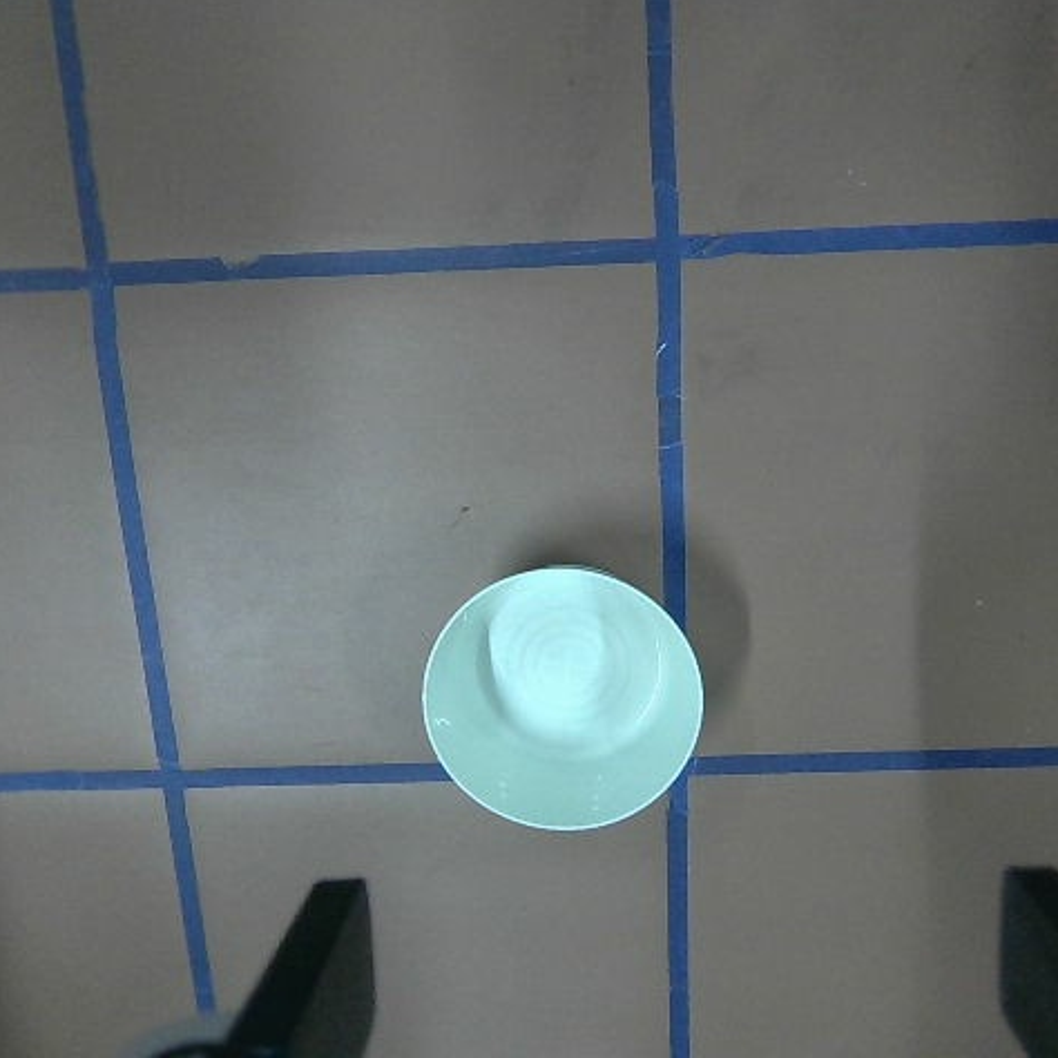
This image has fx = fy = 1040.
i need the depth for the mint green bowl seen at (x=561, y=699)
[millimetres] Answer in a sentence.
Looking through the camera, the mint green bowl seen at (x=561, y=699) is about 483 mm away.

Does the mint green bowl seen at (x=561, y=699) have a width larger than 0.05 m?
Yes.

